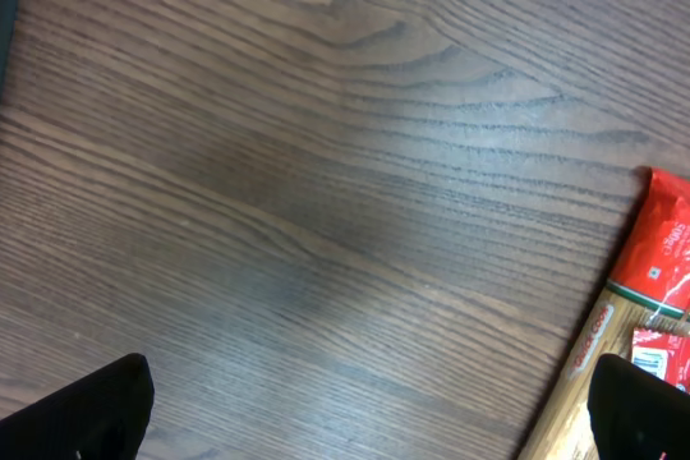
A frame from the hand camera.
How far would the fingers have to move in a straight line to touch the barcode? about 0.192 m
